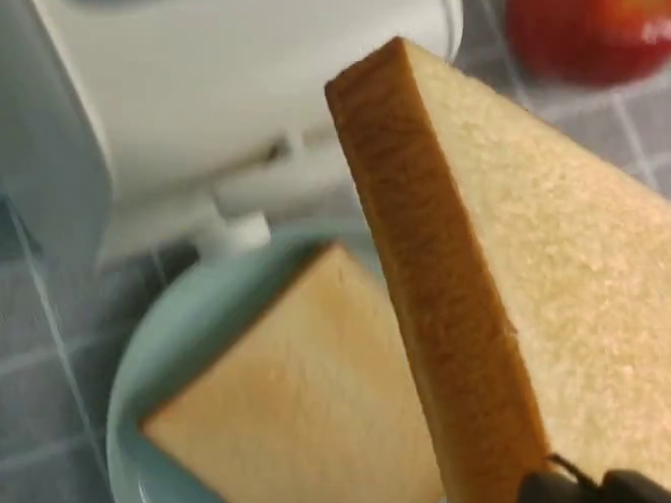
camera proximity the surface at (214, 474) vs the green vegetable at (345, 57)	Not found
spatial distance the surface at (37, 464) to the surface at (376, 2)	217 mm
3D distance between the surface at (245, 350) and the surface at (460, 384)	240 mm
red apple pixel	(603, 5)
